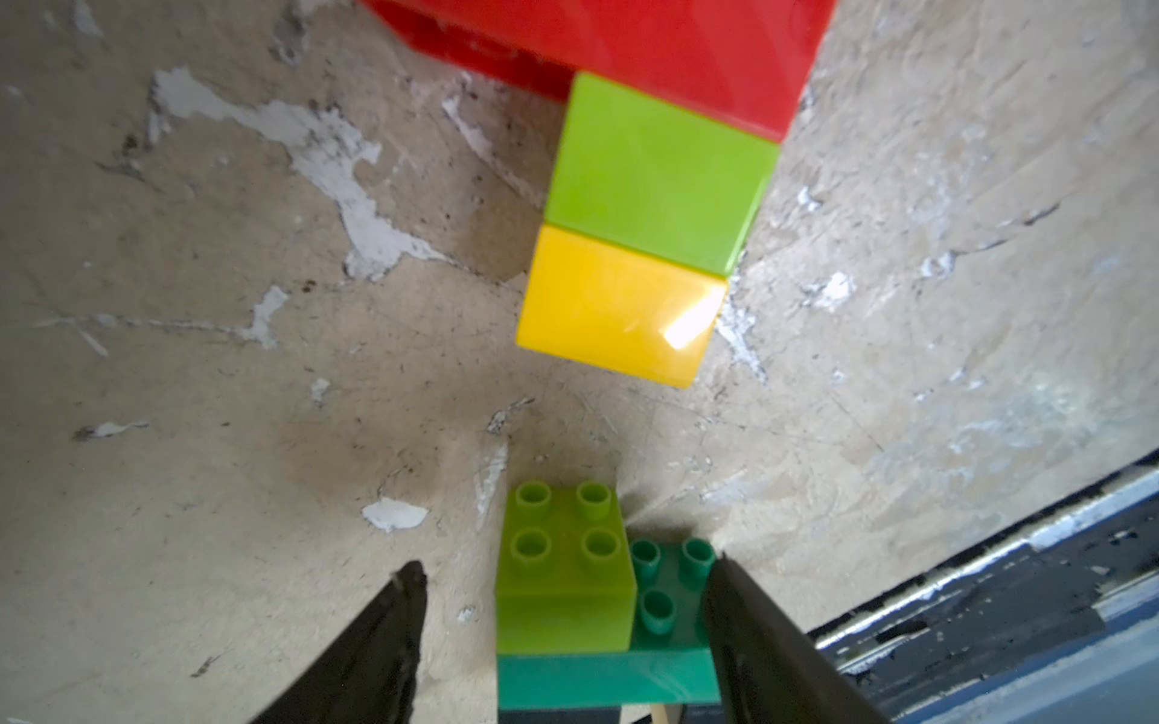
Q: Give the pixel coordinates of a dark green body brick.
A: column 670, row 583
Q: At which pixel can you see a lime brick, and how far away, in millimetres?
A: column 564, row 601, 90 mm
